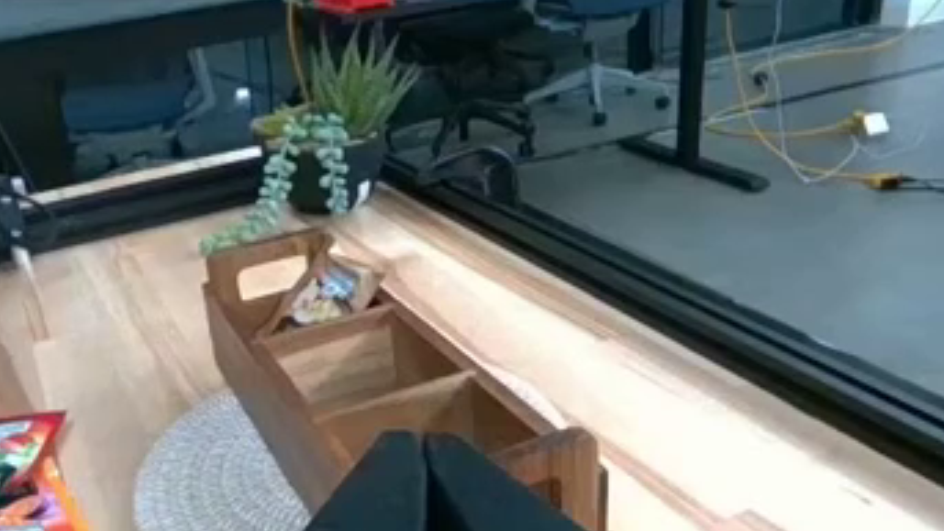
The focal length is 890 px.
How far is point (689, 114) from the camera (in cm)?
330.7
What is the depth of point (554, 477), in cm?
28.3
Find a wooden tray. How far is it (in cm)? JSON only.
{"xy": [339, 381], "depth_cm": 41.6}
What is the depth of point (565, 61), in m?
4.173
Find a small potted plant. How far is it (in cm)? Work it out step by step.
Position in the image: (320, 136)
Opposite edges: (255, 127), (373, 179)
Size in pixels = sqrt((373 - 255)**2 + (179 - 127)**2) = 129 px
Physical size ~ 10.5 cm
Distance from the camera = focal length * physical size / size in pixels = 890 * 10.5 / 129 = 72.4 cm
